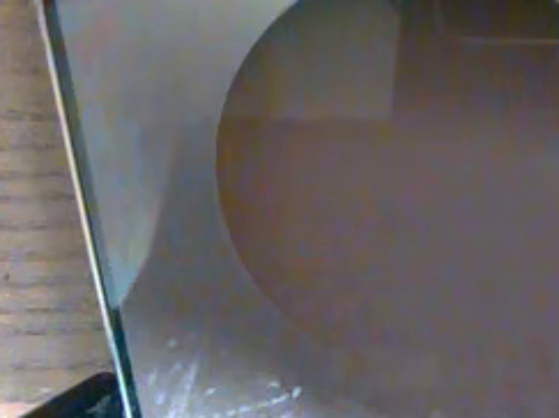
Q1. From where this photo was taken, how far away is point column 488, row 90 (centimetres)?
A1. approx. 7.8 centimetres

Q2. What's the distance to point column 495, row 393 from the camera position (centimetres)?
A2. approx. 8.7 centimetres

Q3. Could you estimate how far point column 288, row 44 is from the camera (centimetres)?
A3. approx. 8.1 centimetres

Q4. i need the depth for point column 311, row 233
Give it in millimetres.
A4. approx. 87 millimetres

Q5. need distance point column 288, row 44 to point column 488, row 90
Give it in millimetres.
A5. approx. 22 millimetres

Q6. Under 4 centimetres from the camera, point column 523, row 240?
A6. no

